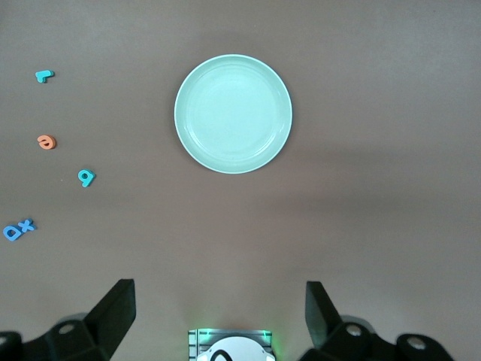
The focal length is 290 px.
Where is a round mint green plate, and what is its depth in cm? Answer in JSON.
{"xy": [233, 112], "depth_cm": 50.7}
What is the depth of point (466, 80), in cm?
50.1
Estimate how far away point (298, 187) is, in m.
0.560
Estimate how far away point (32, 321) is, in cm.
65.7
